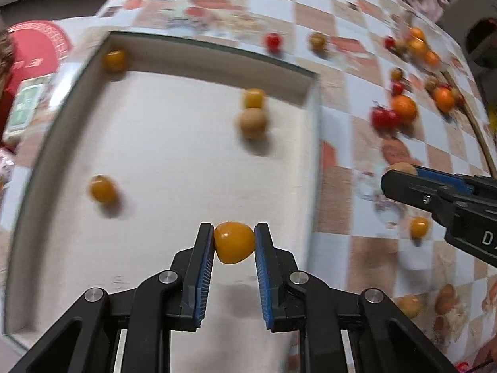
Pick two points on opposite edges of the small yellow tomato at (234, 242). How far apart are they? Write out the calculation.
Actual size ≈ 2.1 cm
Endpoints: (234, 221), (234, 264)
Size in pixels = 264 - 221 = 43 px
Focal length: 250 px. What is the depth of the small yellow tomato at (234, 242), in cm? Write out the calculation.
Distance from the camera = focal length × actual size / size in pixels = 250 × 2.1 / 43 = 12.2 cm
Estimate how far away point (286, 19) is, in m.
0.281
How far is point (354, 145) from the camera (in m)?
0.231
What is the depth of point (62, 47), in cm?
44.3
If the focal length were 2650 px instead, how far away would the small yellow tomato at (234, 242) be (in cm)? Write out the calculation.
Distance from the camera = focal length × actual size / size in pixels = 2650 × 2.1 / 43 = 129.4 cm
